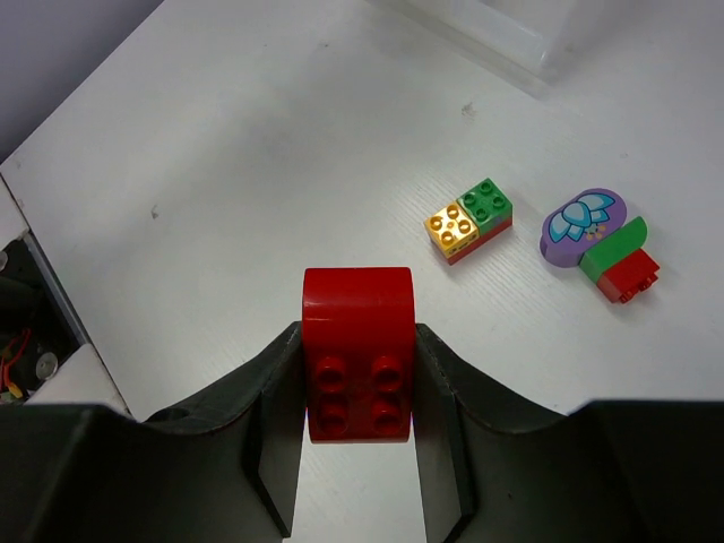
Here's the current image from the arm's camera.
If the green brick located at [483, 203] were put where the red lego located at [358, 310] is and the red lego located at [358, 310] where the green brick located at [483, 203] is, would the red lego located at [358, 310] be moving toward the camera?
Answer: no
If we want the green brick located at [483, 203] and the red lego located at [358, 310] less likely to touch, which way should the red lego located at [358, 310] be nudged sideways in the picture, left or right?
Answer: left
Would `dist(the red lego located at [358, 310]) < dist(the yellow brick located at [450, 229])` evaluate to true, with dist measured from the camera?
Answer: yes
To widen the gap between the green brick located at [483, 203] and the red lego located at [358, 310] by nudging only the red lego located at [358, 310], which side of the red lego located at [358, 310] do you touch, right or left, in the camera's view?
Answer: right
